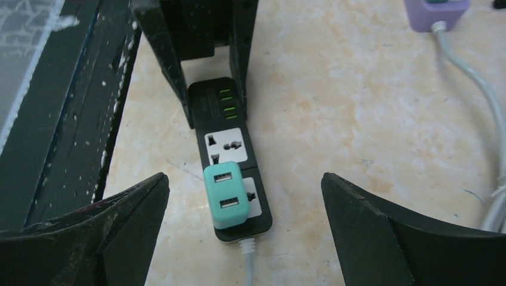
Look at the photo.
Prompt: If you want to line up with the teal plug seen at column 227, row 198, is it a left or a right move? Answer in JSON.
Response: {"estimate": "left"}

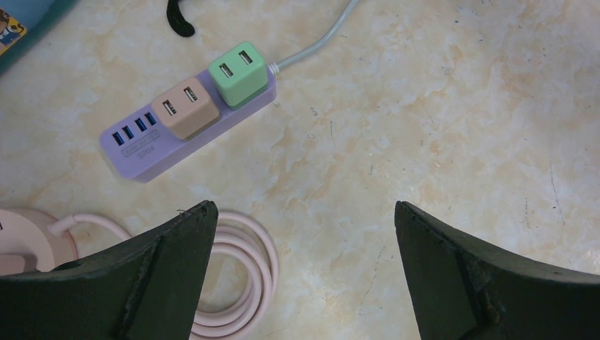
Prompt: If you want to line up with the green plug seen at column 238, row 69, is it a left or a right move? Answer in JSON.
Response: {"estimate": "left"}

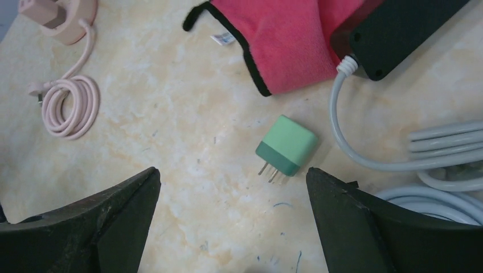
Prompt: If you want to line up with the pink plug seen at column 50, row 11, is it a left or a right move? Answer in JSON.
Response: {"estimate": "left"}

